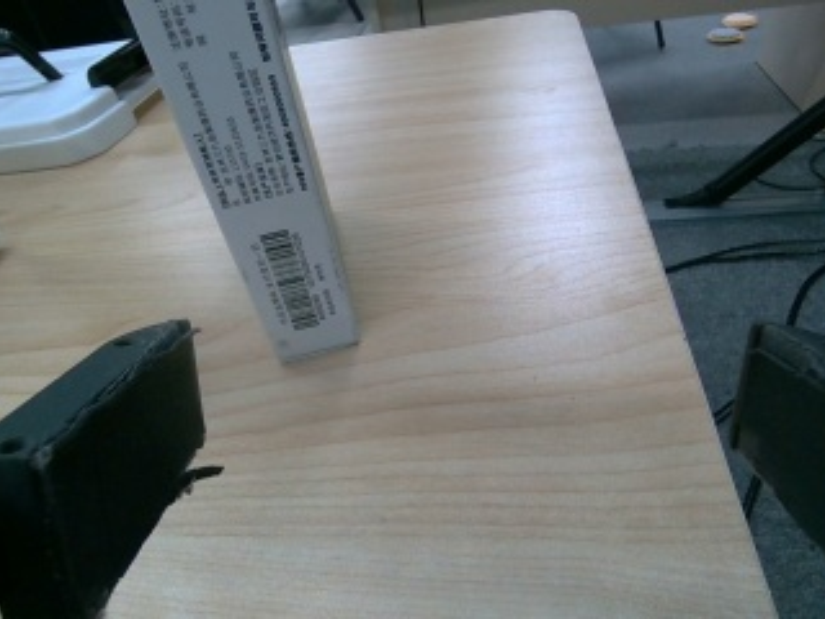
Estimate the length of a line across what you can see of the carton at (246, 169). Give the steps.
True span ≈ 2.9 cm
Endpoints: (205, 187), (312, 141)
Span in the image = √((312 - 205)² + (187 - 141)²) = 116 px
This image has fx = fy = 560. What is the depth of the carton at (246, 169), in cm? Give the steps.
Distance from the camera = focal length · true span / span in the image = 560 · 2.9 / 116 = 14.0 cm
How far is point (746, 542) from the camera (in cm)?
12.1
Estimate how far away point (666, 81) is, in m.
1.799
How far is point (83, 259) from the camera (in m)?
0.258
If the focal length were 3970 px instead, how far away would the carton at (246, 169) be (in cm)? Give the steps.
Distance from the camera = focal length · true span / span in the image = 3970 · 2.9 / 116 = 99.2 cm
